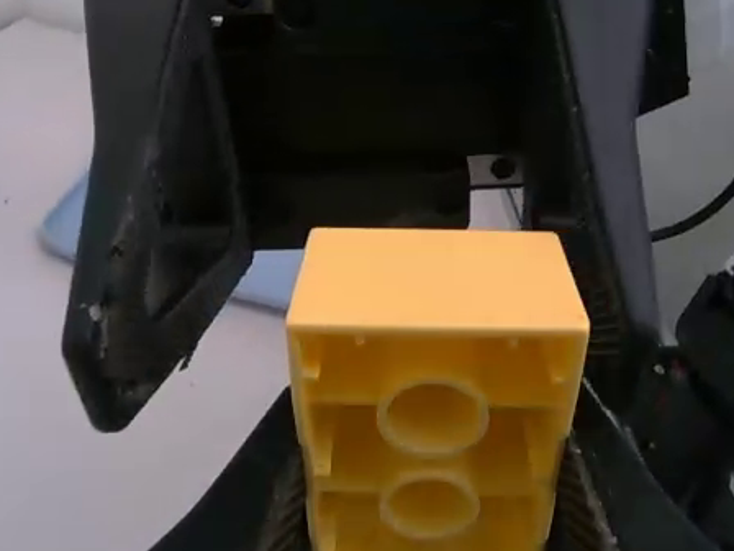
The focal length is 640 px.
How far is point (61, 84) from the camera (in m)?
0.728
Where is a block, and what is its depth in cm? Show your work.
Pixel: (438, 340)
Edges: (294, 401), (575, 401)
Span in the image = 575 − 294 = 281 px
Actual span ≈ 3.1 cm
Distance = focal length × actual span / span in the image = 640 × 3.1 / 281 = 7.1 cm
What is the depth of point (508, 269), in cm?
7.4
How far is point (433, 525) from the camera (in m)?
0.078
